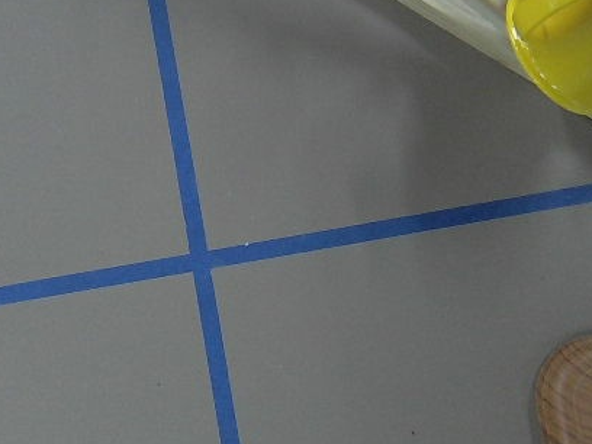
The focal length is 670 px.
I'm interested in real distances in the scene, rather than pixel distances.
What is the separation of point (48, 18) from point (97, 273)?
0.492 ft

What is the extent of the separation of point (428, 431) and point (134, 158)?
0.719 feet

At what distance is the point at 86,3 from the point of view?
380mm

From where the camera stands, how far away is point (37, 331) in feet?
1.172

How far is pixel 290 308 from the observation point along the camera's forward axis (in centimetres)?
37.0

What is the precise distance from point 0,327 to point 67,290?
0.041 meters

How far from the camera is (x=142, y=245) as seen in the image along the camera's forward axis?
1.205ft

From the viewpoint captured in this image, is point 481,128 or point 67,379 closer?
point 67,379

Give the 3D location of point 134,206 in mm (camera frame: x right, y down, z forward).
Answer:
(-90, -9, 369)

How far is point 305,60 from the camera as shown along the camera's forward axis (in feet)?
1.266

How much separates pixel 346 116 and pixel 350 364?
138mm

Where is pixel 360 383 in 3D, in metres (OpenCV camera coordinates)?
(0.035, 0.087, 0.368)

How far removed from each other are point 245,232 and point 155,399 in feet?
0.338

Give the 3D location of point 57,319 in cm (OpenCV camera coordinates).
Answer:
(-13.0, 5.4, 35.9)

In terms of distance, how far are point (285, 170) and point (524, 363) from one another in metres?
0.167

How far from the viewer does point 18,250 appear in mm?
362

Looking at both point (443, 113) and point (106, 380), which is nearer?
point (106, 380)

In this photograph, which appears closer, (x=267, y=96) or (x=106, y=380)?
(x=106, y=380)

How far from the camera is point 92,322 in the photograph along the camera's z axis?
14.18 inches

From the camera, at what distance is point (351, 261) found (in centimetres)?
37.5

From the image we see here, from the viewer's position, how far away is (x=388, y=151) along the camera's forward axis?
1.261 ft
